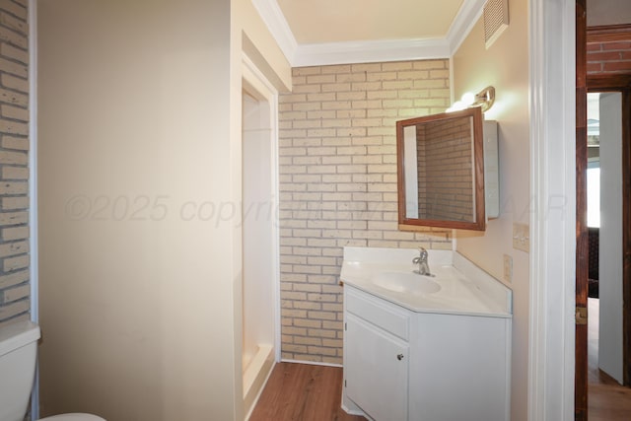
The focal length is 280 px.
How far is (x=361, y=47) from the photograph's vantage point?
2.33 m

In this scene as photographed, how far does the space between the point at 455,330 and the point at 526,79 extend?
49.0 inches

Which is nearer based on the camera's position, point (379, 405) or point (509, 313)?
point (509, 313)

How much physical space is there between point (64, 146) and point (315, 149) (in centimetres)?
164

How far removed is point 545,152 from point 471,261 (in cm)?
98

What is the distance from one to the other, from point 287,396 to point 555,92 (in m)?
2.38

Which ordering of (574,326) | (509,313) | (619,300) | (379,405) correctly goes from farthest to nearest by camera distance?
(619,300) > (379,405) > (509,313) > (574,326)

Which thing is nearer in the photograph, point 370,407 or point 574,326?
point 574,326

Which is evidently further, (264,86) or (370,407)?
(264,86)

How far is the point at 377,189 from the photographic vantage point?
238 centimetres

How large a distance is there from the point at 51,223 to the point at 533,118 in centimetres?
246

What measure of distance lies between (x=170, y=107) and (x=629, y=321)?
326 centimetres

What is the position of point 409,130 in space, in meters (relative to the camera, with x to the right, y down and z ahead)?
(0.64, -0.54, 1.94)

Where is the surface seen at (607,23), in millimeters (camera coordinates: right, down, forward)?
(1887, -1209, 1832)

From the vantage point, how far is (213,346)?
1.42 metres

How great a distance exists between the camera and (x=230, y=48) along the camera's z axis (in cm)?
137

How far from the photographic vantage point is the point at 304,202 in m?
2.47

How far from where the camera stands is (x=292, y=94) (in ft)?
8.07

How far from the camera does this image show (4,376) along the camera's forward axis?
121 centimetres

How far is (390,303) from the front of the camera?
1.60 m

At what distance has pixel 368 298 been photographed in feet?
5.72

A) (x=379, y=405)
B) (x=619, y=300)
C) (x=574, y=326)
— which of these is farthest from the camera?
(x=619, y=300)

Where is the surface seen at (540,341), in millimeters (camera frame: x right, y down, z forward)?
(946, 550, 1191)
